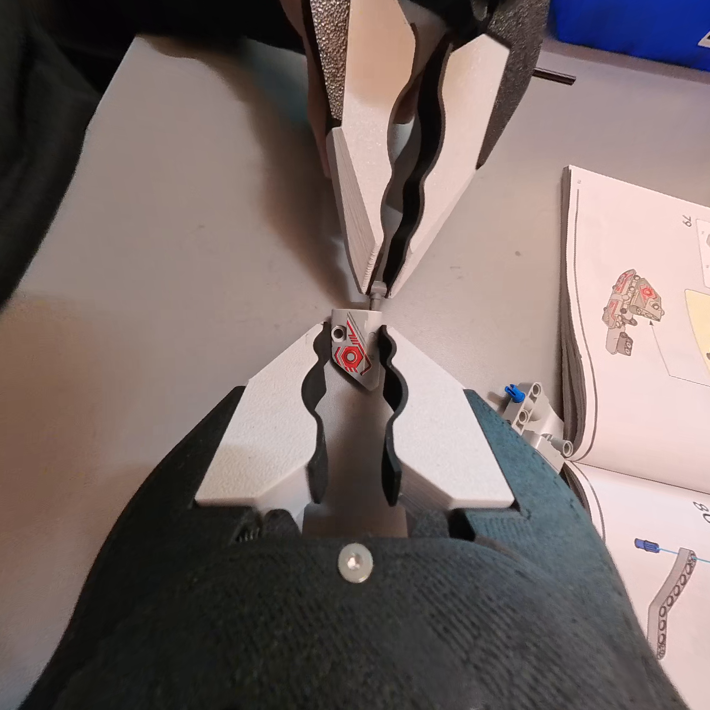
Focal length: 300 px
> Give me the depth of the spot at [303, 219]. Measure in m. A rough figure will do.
0.17 m.
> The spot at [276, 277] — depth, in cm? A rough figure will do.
16 cm.
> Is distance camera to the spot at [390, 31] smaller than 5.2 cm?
No.
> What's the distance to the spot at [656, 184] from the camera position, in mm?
213 mm.
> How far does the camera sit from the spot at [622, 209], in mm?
199 mm.
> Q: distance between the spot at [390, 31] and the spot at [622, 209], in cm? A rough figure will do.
19 cm.
